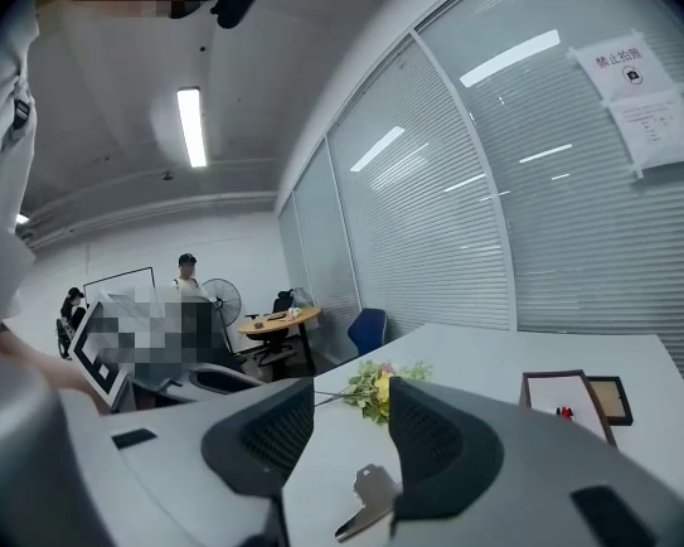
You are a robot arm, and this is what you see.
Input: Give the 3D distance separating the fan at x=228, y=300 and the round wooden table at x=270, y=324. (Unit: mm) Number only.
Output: 1390
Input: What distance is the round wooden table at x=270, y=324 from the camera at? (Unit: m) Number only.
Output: 1.895
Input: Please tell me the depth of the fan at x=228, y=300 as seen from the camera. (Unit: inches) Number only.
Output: 109.7
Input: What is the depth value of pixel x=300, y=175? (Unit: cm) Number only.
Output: 217.9
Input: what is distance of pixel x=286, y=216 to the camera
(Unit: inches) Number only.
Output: 117.2
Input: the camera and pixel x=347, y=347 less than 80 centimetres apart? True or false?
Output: False.
